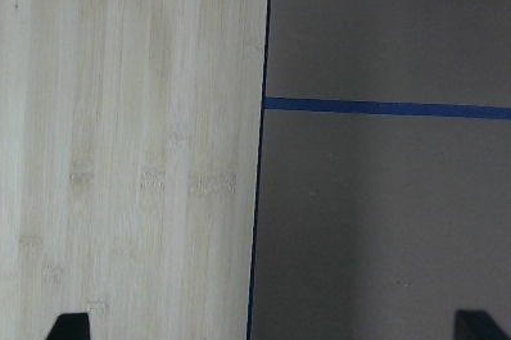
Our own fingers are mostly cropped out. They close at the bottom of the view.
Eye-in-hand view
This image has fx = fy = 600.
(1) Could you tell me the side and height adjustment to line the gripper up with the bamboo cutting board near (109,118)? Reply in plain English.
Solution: Slide 4.1 inches left and 0.7 inches up.
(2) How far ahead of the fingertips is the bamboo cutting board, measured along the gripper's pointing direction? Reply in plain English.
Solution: Looks like 12.8 inches.
